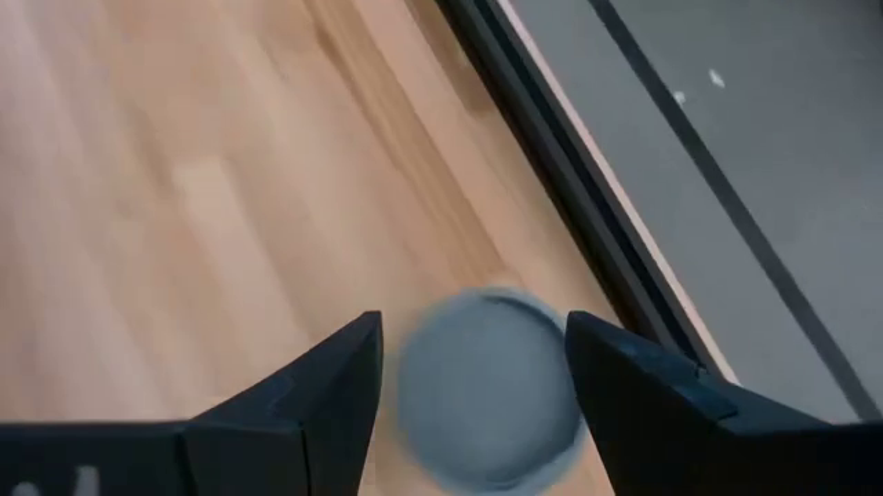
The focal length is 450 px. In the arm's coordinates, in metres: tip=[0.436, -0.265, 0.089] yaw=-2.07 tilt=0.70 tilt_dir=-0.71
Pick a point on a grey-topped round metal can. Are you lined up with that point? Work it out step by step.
Grey-topped round metal can: pixel (486, 390)
Where the gripper would land if lowered vertically: (445, 347)
Error right in the image ≈ 0.013 m
Error up in the image ≈ -0.014 m
Image right, in the arm's axes = (cos(yaw), sin(yaw)) = (cos(-2.07), sin(-2.07)) = (-0.479, -0.878)
Image up, in the arm's axes = (-sin(yaw), cos(yaw)) = (0.878, -0.479)
Move = error right × image right + error up × image up = 0.013 × (-0.479, -0.878) + (-0.014) × (0.878, -0.479) = (-0.019, -0.005) m
Target = tip + move = (0.436, -0.265) + (-0.019, -0.005) = (0.417, -0.270) m
Distance to move = √((-0.019)² + (-0.005)²) = 0.01965 m
Lined up (within 0.02 m)? 0.01965 < 0.02, so yes
